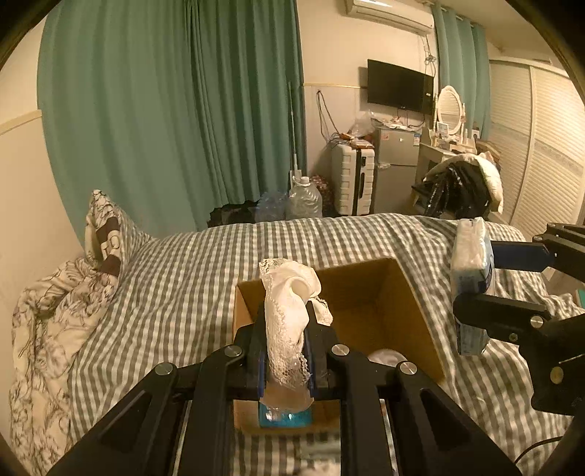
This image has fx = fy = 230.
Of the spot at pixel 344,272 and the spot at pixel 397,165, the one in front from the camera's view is the spot at pixel 344,272.
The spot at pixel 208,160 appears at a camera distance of 1.9 m.
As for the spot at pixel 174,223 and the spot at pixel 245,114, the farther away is the spot at pixel 245,114.
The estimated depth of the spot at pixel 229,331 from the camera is 0.3 m.
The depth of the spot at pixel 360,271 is 0.3 m.
